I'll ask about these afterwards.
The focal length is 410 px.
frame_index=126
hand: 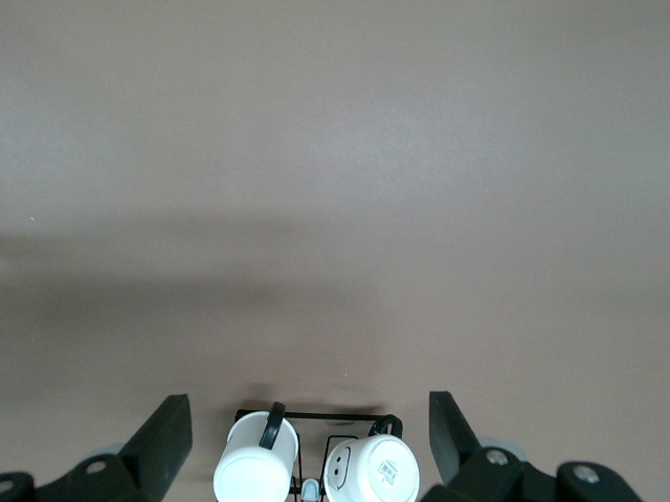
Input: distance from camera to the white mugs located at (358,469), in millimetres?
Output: 461 mm.
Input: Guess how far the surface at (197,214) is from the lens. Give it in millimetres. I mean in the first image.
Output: I'd estimate 546 mm.
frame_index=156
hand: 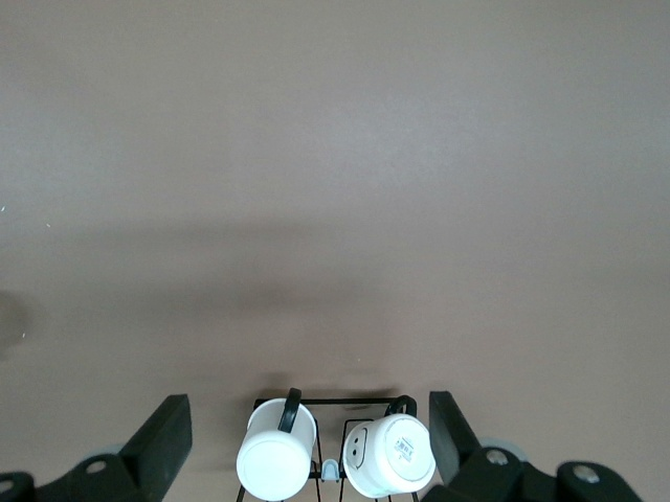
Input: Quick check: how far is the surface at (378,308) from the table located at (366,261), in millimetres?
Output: It comes to 73 mm.
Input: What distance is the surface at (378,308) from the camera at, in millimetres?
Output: Maybe 594 mm.
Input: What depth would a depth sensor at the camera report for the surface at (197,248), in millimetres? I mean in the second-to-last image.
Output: The camera is 554 mm from the surface at (197,248).
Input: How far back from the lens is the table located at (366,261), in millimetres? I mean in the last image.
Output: It's 580 mm away.
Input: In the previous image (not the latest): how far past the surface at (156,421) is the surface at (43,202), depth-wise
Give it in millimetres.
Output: The surface at (43,202) sits 410 mm further back.
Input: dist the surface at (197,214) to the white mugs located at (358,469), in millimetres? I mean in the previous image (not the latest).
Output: Roughly 379 mm in a straight line.
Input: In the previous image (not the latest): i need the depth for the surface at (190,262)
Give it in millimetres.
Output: Depth: 558 mm.
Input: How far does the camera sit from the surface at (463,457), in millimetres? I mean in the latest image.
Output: I'd say 112 mm.
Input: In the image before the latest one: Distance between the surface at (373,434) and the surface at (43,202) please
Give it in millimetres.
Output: Just about 543 mm.
